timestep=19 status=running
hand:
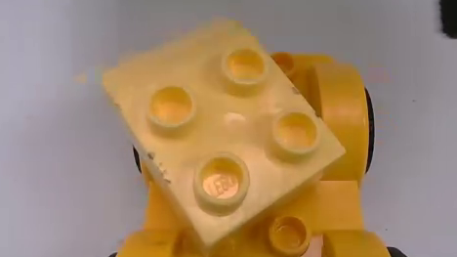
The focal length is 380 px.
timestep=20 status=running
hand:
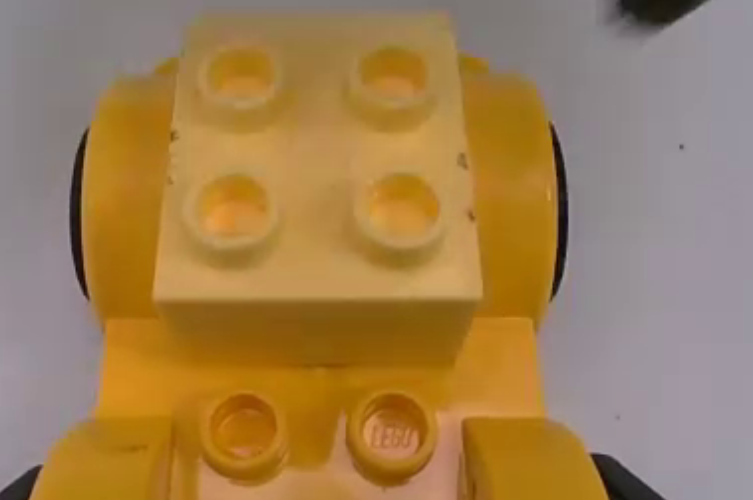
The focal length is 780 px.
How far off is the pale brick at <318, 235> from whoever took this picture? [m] 0.076
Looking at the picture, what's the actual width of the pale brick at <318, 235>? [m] 0.031
